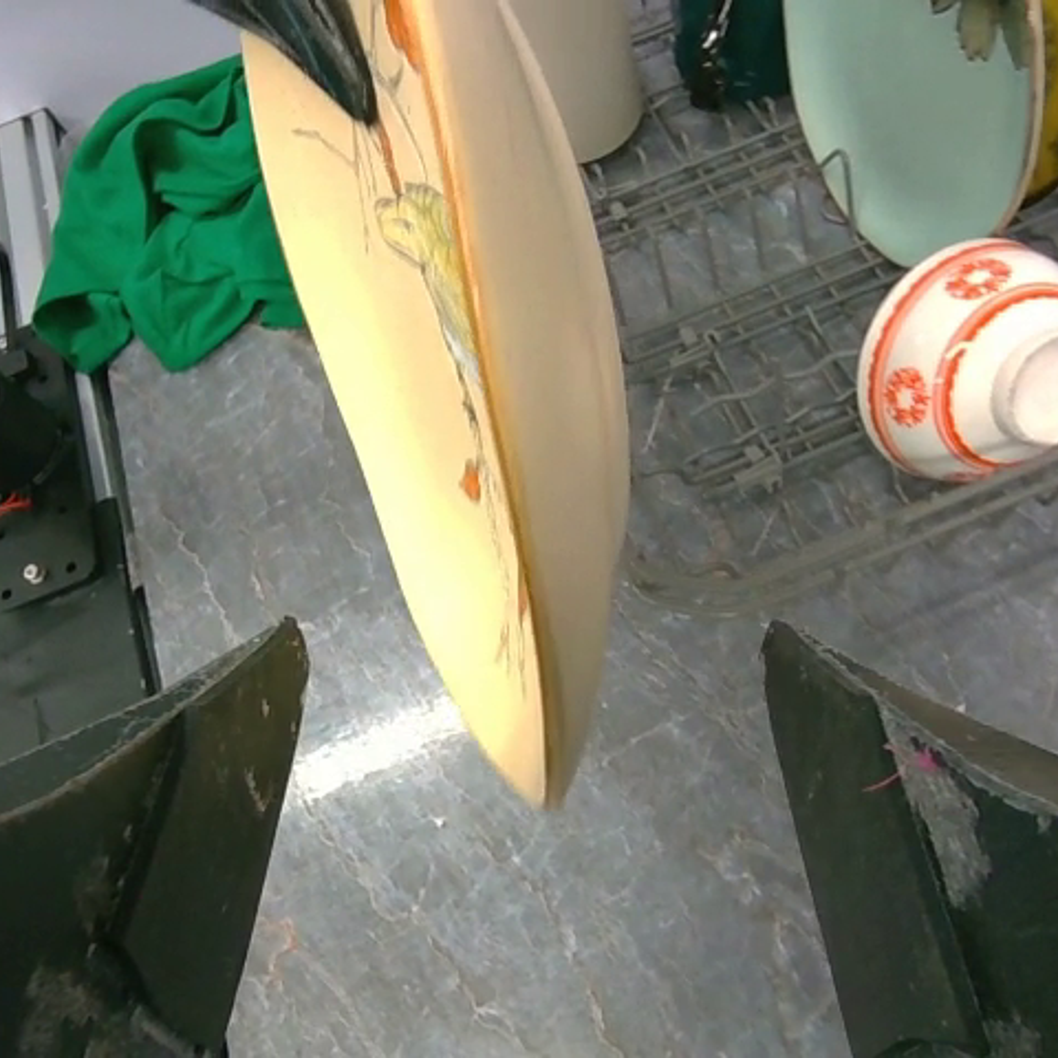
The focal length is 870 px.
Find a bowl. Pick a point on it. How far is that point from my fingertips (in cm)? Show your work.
Where the fingertips would meet: pixel (533, 651), depth ≈ 14.9 cm
Bowl: pixel (979, 364), depth ≈ 35.8 cm
Ahead = object depth - fingertip depth = 35.8 - 14.9 = 20.9 cm
Right of the fingertips ≈ 18.4 cm
Down from the fingertips ≈ -9.0 cm
Straight-line distance = √(ahead² + right² + down²) = √(20.9² + 18.4² + (-9.0)²) = 29.3 cm
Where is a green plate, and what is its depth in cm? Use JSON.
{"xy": [913, 122], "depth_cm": 42.9}
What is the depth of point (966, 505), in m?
0.43
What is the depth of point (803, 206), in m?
0.52
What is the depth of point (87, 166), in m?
0.56
